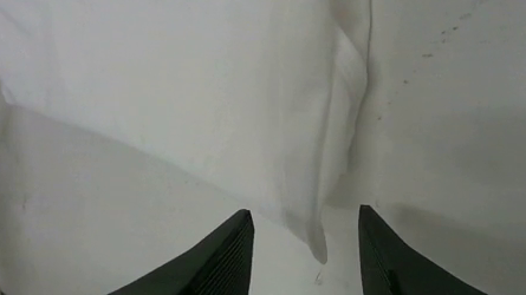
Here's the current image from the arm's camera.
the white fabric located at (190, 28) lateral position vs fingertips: left 6 cm
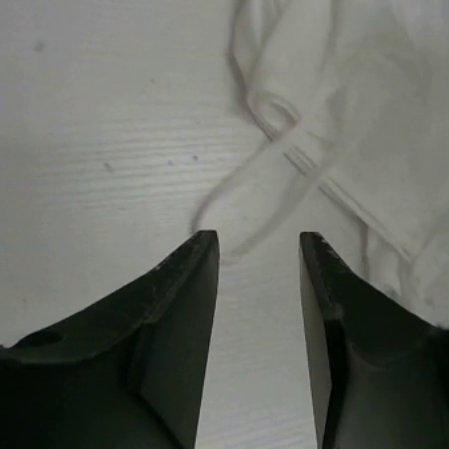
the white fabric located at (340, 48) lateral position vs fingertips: right 5 cm
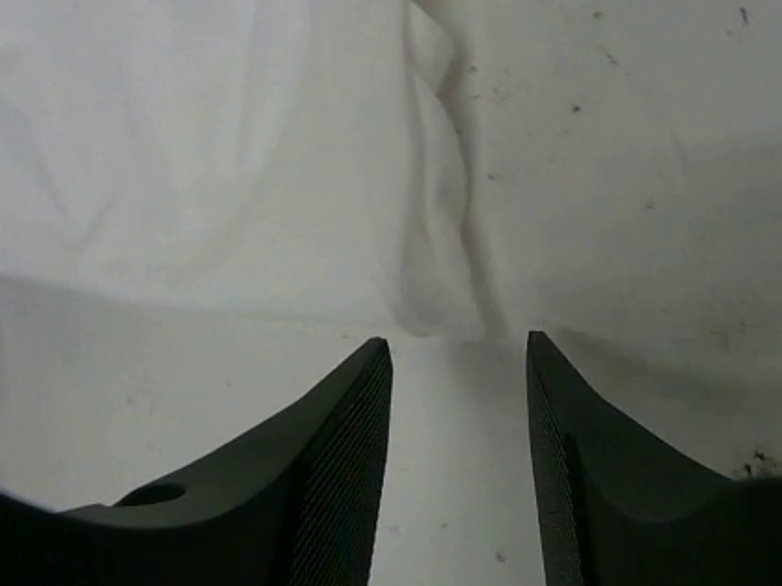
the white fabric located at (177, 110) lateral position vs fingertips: left 9 cm
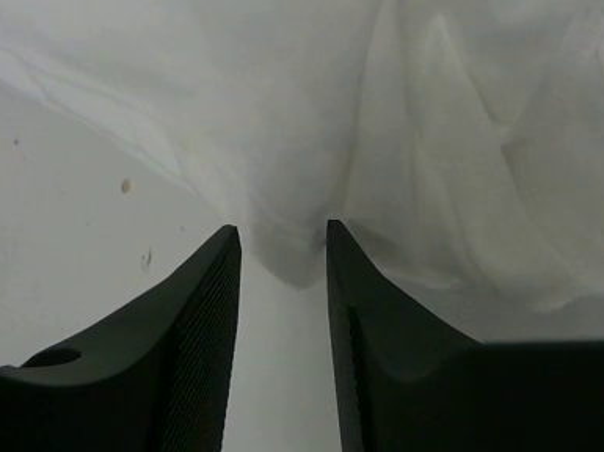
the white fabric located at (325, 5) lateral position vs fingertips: right 1 cm
